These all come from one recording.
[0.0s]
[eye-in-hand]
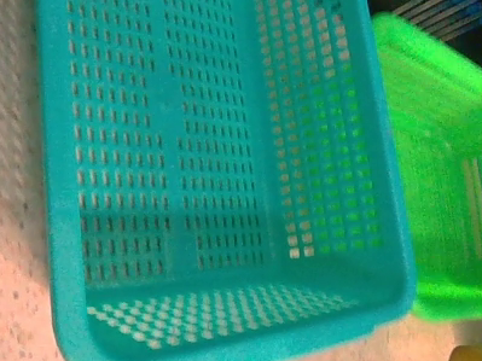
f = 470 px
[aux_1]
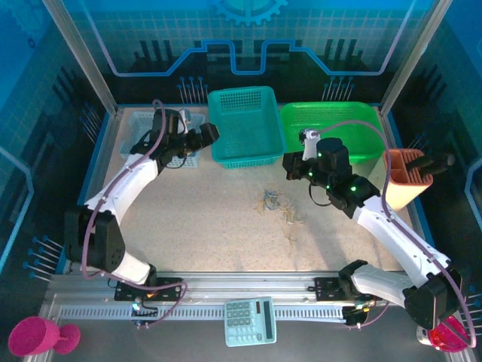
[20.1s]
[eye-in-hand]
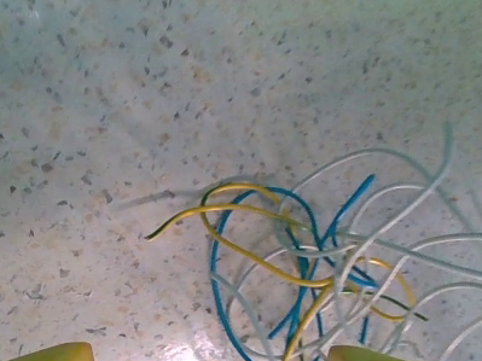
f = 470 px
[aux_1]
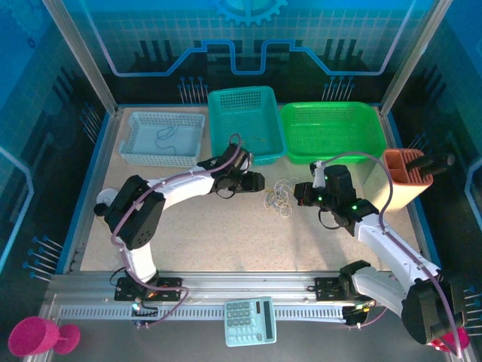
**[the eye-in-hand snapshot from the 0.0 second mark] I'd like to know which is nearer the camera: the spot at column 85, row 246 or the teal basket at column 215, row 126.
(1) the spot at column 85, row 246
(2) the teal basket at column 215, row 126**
(1)

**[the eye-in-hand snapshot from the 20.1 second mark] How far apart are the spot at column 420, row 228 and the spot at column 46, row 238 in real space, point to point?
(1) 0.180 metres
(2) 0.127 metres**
(1)

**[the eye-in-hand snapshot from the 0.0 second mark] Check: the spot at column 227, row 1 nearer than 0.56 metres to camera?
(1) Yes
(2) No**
(1)

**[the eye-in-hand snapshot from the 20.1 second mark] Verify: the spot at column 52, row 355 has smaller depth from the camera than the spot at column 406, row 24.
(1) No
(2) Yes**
(2)

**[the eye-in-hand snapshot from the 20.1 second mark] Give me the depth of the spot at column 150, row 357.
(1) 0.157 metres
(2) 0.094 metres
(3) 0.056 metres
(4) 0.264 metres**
(1)

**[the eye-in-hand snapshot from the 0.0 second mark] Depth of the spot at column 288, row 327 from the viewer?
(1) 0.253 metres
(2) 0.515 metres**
(1)

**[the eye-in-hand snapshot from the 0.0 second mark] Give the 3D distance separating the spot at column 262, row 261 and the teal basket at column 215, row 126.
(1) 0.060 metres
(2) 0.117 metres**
(2)

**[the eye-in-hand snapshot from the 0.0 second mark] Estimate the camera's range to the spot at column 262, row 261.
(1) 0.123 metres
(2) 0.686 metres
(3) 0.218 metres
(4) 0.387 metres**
(4)

